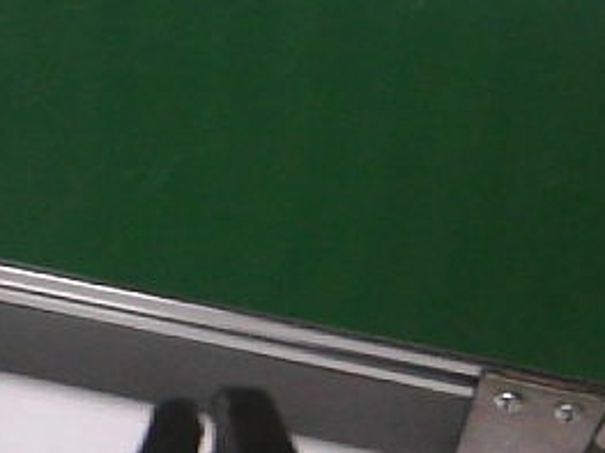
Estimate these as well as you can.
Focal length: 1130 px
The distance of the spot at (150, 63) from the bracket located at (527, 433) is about 15.9 cm.
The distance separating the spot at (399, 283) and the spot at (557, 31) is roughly 11.2 cm.
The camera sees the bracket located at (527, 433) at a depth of 32.5 cm.
